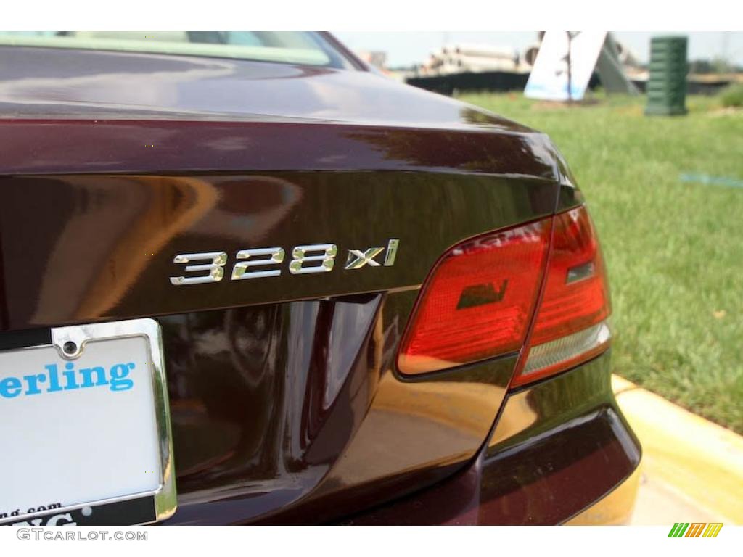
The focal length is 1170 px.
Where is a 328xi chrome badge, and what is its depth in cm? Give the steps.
Position in the image: (275, 258)
Edge pixels: (170, 278), (395, 254)
Span in pixels = sqrt((395 - 170)^2 + (278 - 254)^2) = 226 px
Physical span: about 20.8 cm
Depth = focal length * physical span / span in pixels = 1170 * 20.8 / 226 = 107.7 cm
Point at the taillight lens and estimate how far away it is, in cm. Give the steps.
Position in the image: (515, 302)
Edge pixels: (400, 344), (602, 269)
Span in pixels = sqrt((602 - 400)^2 + (344 - 269)^2) = 215 px
Physical span: about 22.5 cm
Depth = focal length * physical span / span in pixels = 1170 * 22.5 / 215 = 122.4 cm
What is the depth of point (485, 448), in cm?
122.9
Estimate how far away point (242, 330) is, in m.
1.095
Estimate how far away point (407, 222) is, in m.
1.123
